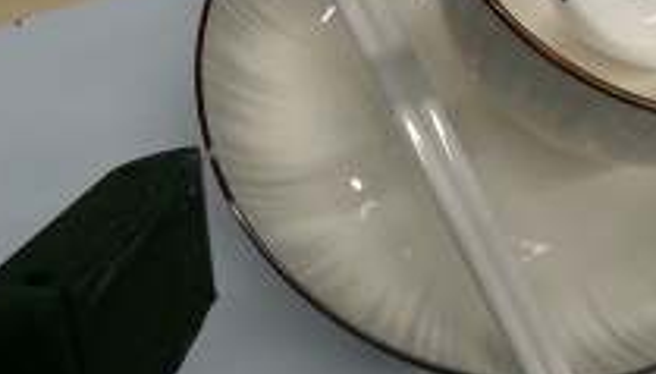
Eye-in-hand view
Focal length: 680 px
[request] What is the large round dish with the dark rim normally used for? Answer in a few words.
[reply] Serving or holding food
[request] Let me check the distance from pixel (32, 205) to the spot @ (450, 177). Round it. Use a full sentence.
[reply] Measured point to point, pixel (32, 205) and the spot @ (450, 177) are 12 cm apart.
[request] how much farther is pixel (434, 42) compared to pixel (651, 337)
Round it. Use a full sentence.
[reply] With pixel (651, 337) set to zero depth, pixel (434, 42) sits at 5 cm.
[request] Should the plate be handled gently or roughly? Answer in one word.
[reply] Gently
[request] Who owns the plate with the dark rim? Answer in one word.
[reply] Unknown
